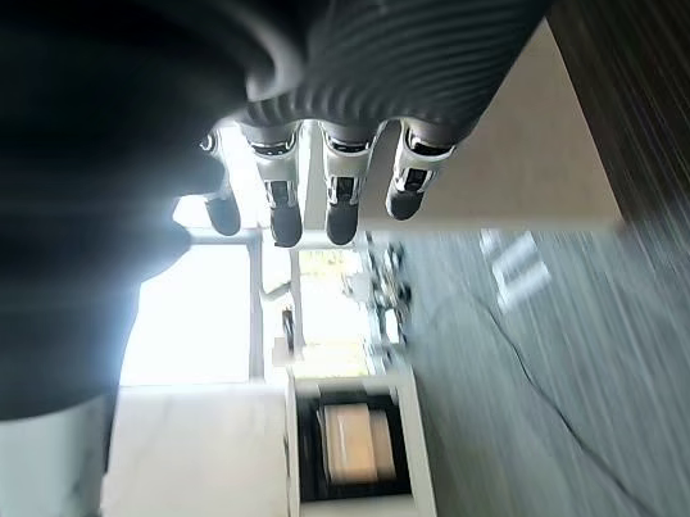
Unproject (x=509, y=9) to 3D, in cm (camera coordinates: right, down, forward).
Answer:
(2.8, -4.2, 7.6)

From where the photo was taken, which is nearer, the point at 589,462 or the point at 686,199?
the point at 686,199

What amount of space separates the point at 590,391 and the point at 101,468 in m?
1.230

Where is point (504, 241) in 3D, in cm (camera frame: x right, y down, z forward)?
(54.5, -5.2, 145.5)

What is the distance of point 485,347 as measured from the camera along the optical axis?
155.2 cm

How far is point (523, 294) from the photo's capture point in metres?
1.336

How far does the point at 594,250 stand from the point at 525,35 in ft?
3.758

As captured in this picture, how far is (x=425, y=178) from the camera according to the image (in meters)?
0.150

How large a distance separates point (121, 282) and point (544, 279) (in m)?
1.339

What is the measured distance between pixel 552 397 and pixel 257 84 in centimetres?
134.4

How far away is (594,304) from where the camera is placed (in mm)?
1063

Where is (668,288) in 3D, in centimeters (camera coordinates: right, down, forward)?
(65.3, 6.3, 87.7)

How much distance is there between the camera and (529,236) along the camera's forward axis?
1324 mm

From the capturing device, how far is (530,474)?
127.2 cm

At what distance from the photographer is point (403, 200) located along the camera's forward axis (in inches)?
6.66

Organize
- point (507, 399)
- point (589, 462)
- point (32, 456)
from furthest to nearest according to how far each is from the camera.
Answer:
1. point (507, 399)
2. point (589, 462)
3. point (32, 456)

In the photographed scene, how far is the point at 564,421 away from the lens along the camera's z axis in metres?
1.141

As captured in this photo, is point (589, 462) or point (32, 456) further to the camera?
point (589, 462)

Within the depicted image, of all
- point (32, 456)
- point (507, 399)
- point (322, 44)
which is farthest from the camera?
point (507, 399)

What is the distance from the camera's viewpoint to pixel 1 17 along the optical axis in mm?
42

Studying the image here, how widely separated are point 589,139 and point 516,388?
0.771 m

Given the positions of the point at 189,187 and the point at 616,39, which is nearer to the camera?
the point at 189,187
